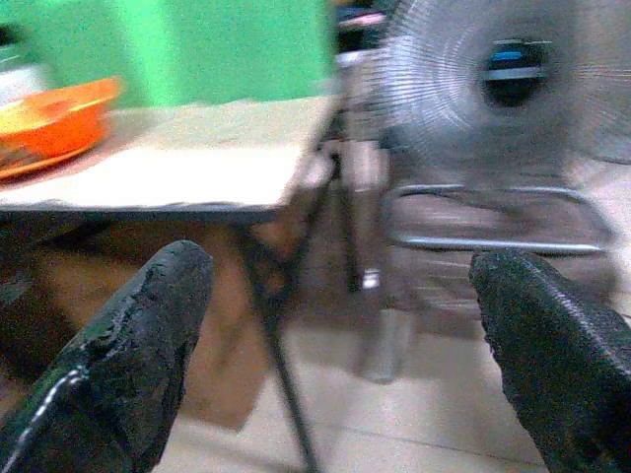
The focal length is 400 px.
the surface at column 407, row 34 → the surface at column 573, row 40 length	223 mm
depth to the surface at column 407, row 34	597 mm
depth order the surface at column 400, row 184 vs the surface at column 440, row 52 - farther	the surface at column 400, row 184
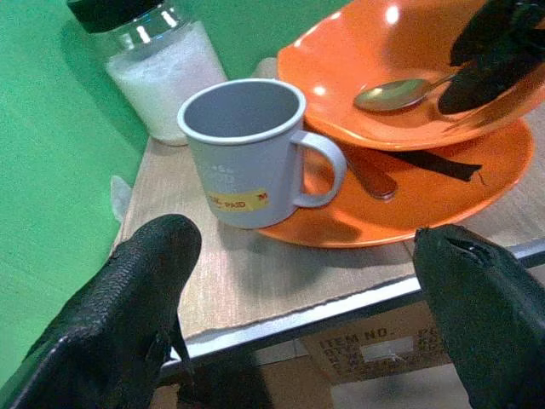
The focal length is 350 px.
the surface at column 380, row 116 → the surface at column 28, row 184 length	276 mm
depth to the surface at column 200, row 44	340 mm
depth order the surface at column 380, row 116 vs the surface at column 28, row 184 - farther	the surface at column 380, row 116
